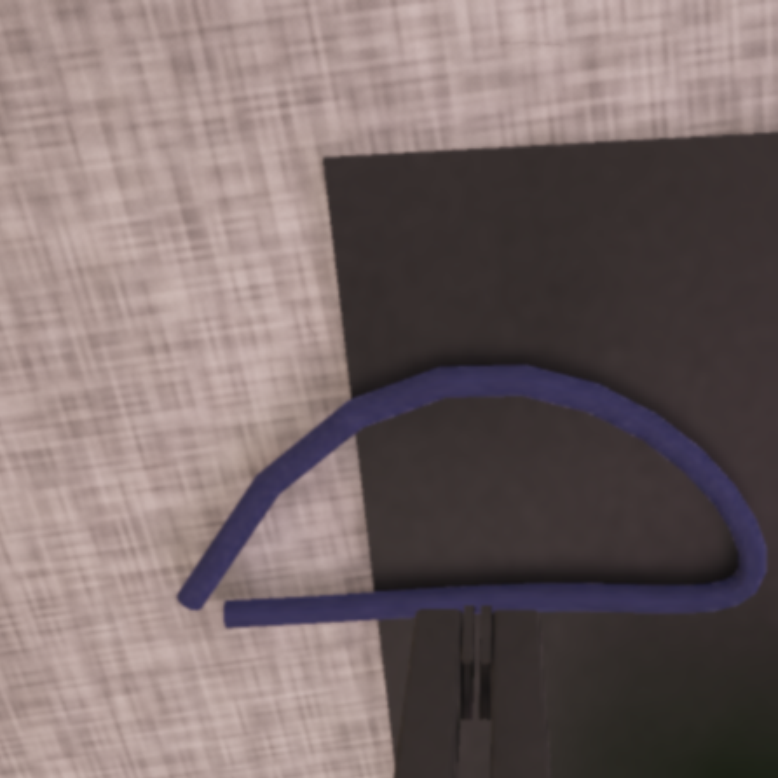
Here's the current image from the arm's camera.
Operator: vertical gripper-frame offset to the spot at pixel (602, 637)?
Options: down 4cm | up 4cm
Robot: down 4cm
Operator: Which horizontal and vertical shift centers the end effector on the spot at pixel (747, 304)?
Options: left 5cm / up 4cm | right 5cm / down 4cm | left 5cm / down 4cm | right 5cm / up 4cm
Robot: right 5cm / up 4cm
Operator: to point at the spot at pixel (682, 23) how must the gripper move in left right and up down
Options: right 4cm / down 9cm | left 4cm / up 9cm | right 4cm / up 9cm | left 4cm / down 9cm
Robot: right 4cm / up 9cm
Operator: How far is the spot at pixel (602, 637) beyond where the jaws currently end, along the gripper axis?
Options: 2cm | 6cm | 3cm
Robot: 6cm
